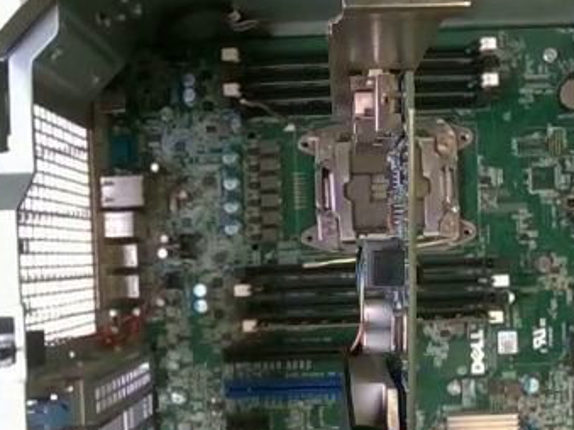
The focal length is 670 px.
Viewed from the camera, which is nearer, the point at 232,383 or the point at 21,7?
the point at 21,7

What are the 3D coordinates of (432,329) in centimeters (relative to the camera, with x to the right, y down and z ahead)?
(8.6, 6.8, 38.7)

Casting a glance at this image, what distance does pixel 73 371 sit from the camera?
301 mm

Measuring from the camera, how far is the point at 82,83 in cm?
33.3

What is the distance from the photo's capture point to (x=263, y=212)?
1.285 ft

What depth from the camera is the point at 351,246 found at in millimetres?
389

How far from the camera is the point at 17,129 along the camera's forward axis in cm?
27.6

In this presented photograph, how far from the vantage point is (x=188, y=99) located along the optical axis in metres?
0.403

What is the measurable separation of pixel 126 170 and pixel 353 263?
5.60 inches

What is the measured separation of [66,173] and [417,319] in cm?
21.1

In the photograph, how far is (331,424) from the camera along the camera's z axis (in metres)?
0.389

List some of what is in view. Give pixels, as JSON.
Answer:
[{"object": "gpu", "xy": [383, 364]}]

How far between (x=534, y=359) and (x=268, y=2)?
25.1 centimetres

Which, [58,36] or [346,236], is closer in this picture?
[58,36]

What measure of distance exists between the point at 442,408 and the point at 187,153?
21.4 centimetres

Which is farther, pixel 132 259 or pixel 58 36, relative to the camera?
pixel 132 259

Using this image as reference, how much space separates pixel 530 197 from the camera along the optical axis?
38.7 cm

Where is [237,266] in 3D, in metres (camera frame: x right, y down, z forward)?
(-0.028, 0.031, 0.396)
